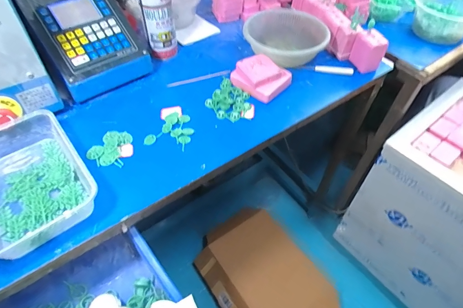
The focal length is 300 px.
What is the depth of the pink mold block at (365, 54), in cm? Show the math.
Edges: (376, 30), (360, 73)
Real size ~ 9.9 cm
Size in the image = sqrt((376 - 360)**2 + (73 - 30)**2) = 46 px
Distance = focal length * real size / size in the image = 300 * 9.9 / 46 = 64.6 cm
